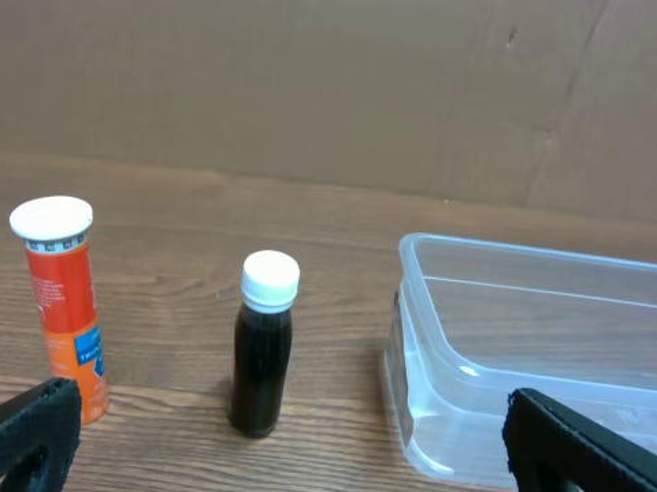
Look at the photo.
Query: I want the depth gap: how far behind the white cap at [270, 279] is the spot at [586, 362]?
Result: 6.5 inches
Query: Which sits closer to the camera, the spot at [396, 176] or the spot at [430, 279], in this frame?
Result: The spot at [430, 279]
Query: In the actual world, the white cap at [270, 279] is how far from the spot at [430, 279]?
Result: 5.9 inches
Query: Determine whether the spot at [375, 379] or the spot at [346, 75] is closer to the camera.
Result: The spot at [375, 379]
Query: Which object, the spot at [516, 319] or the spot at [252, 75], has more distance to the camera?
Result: The spot at [252, 75]
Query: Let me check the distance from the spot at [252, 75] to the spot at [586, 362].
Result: 18.2 inches
